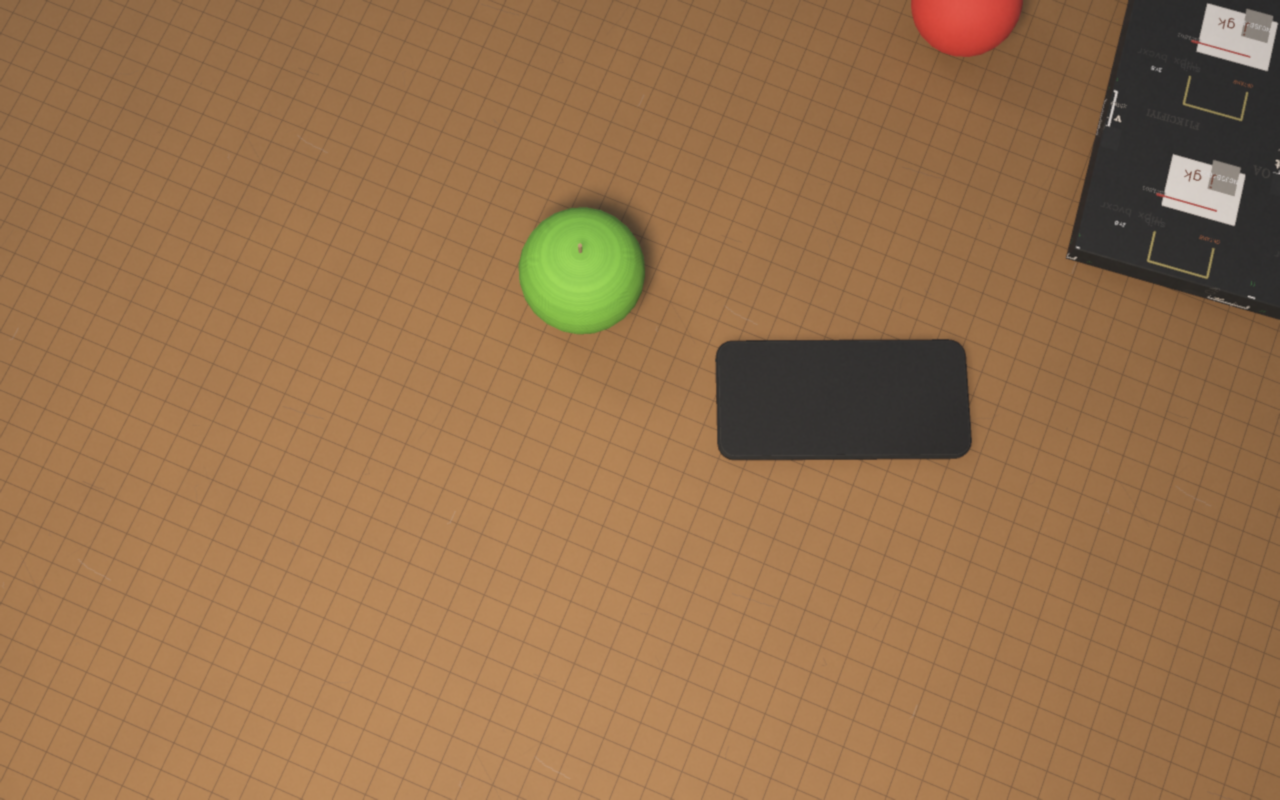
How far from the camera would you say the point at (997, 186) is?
I'd estimate 92.2 cm.
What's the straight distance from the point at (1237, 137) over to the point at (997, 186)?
Just about 15.7 cm.
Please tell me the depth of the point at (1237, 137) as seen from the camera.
It's about 91.1 cm away.
